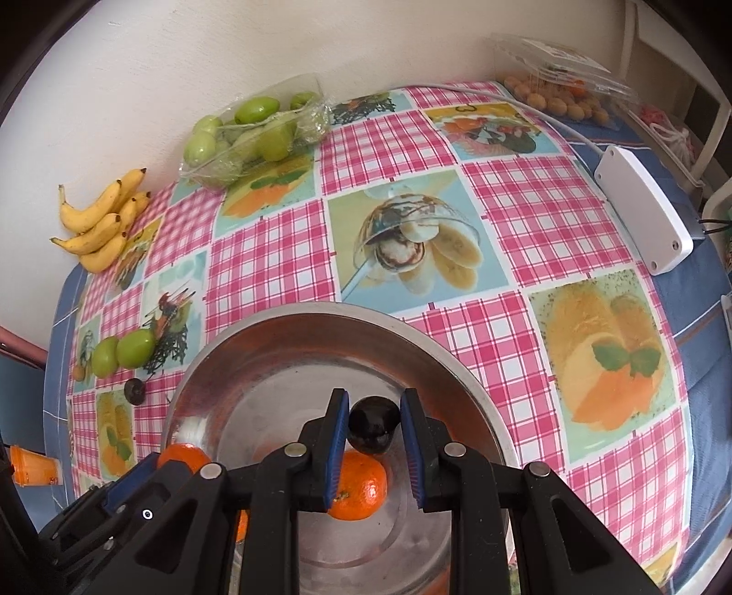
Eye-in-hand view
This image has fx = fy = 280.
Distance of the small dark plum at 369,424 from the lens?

11.8 cm

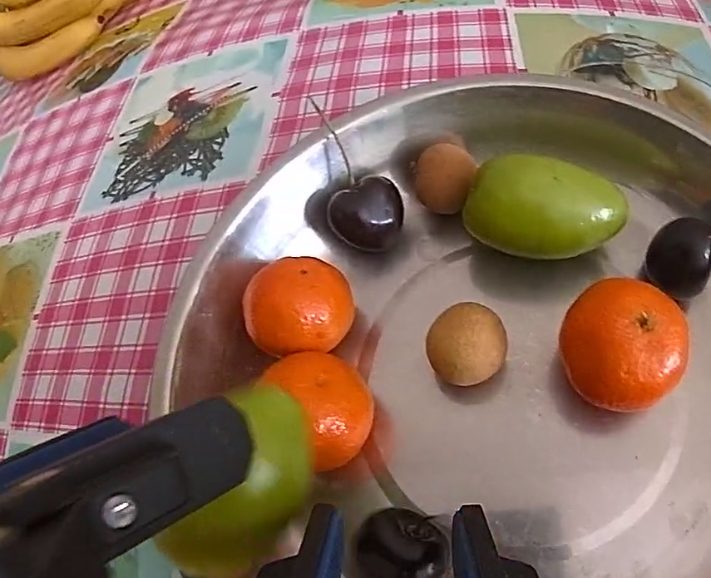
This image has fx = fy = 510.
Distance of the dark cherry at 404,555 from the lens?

11.0 cm

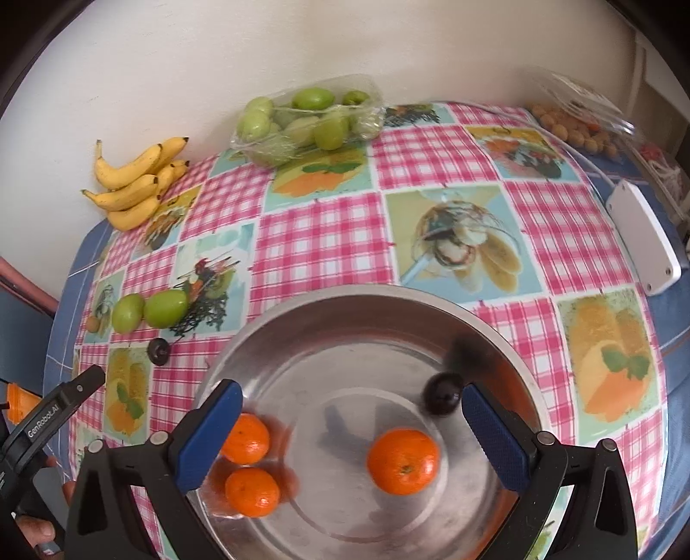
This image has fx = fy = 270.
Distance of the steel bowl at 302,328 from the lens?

17.3 cm

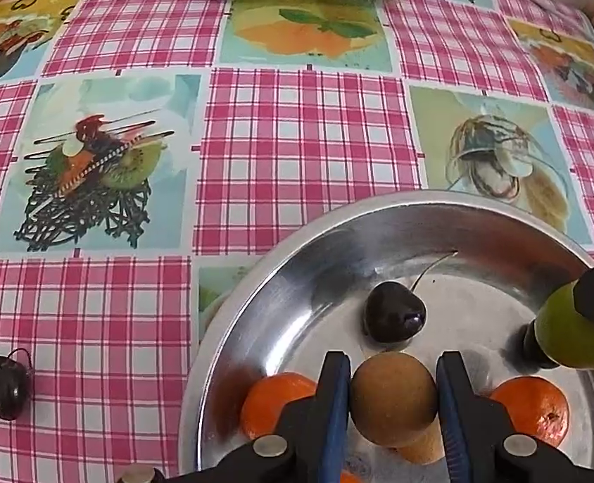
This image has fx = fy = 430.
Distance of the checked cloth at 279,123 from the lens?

24.1 cm

